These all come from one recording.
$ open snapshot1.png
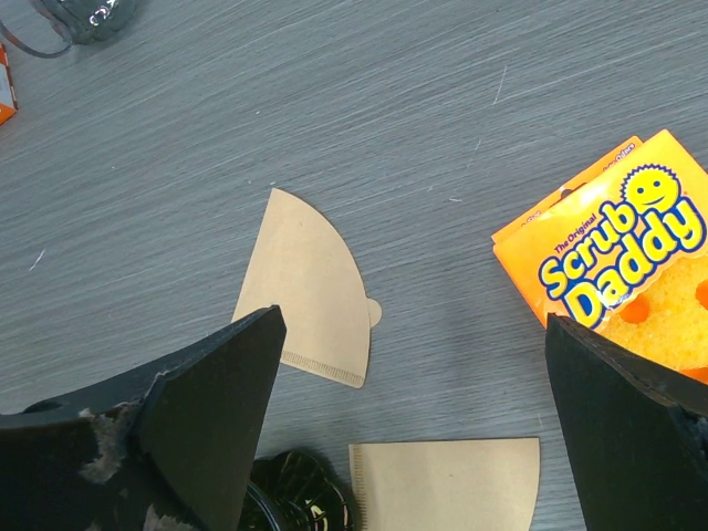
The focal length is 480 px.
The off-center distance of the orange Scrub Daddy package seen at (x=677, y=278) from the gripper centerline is 122 millimeters to the right.
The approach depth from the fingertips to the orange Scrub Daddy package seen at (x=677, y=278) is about 55 millimeters.
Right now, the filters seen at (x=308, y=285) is 198 millimeters from the gripper tips.
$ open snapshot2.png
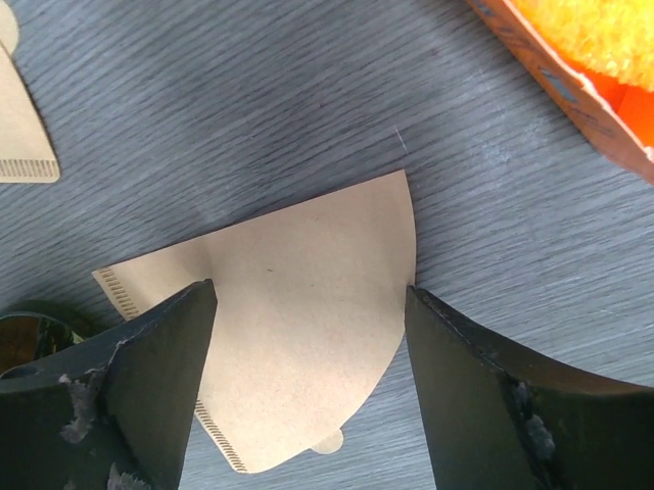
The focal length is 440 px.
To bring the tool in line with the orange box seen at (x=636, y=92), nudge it right.
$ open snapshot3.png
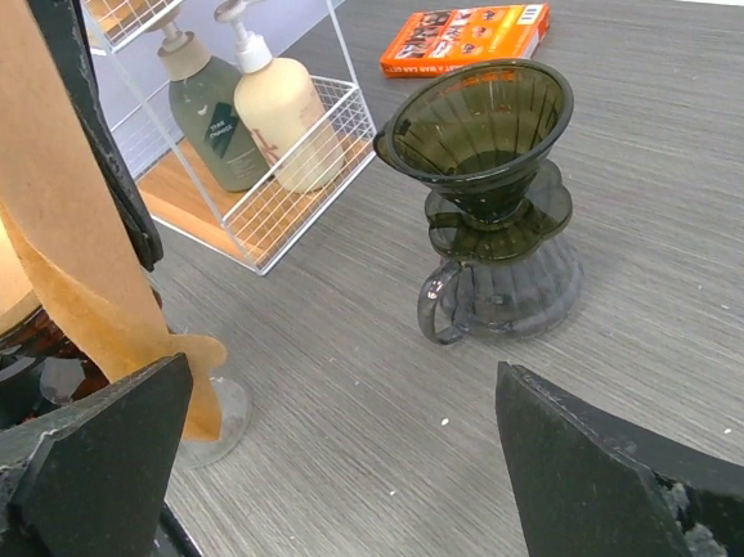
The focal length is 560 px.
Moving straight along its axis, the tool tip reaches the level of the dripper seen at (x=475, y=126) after 235 millimeters.
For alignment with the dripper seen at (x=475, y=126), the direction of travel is right.
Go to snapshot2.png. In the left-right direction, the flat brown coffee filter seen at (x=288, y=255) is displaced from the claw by 6 millimeters to the left.
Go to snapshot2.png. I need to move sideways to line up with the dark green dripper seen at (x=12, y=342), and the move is 107 millimeters to the left.
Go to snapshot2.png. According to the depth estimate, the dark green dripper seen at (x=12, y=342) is 159 millimeters from the camera.
